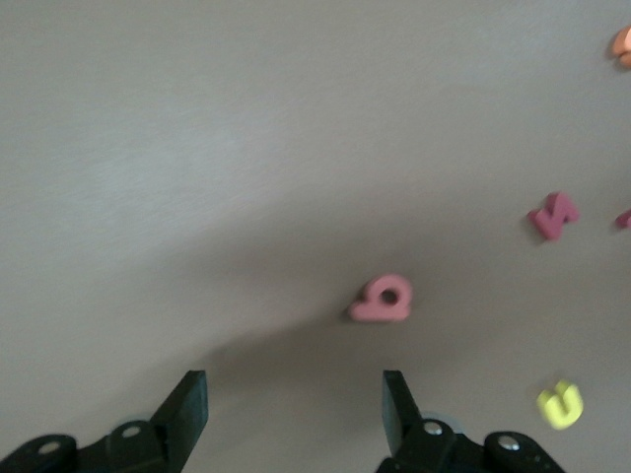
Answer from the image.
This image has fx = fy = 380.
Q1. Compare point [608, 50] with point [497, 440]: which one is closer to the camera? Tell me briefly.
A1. Point [497, 440] is nearer the lens.

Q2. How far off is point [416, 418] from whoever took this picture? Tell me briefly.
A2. Somewhere near 11.7 centimetres.

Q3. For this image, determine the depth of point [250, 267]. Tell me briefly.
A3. About 20.8 centimetres from the camera.

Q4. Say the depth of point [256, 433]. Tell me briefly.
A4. Roughly 21.5 centimetres from the viewpoint.

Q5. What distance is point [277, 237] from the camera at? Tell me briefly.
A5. Estimated at 20.9 centimetres.

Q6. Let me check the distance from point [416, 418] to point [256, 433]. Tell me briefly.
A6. About 12.9 centimetres.

